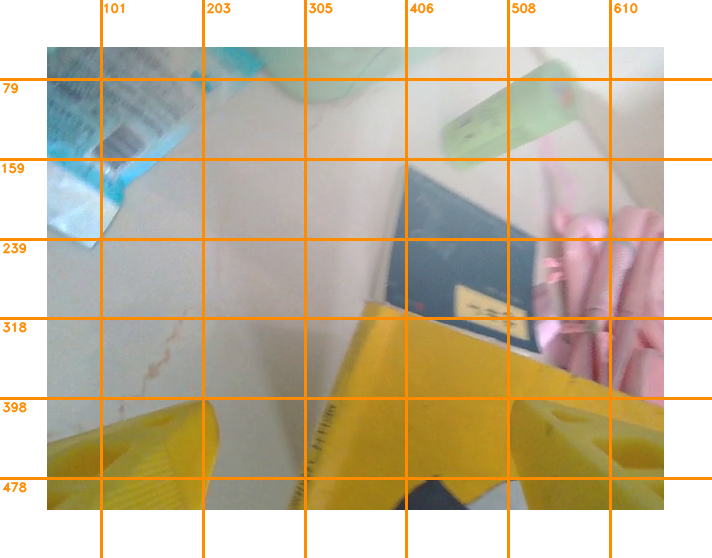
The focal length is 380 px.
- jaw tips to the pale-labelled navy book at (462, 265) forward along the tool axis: 247 mm
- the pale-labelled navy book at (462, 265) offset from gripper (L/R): Right by 92 mm
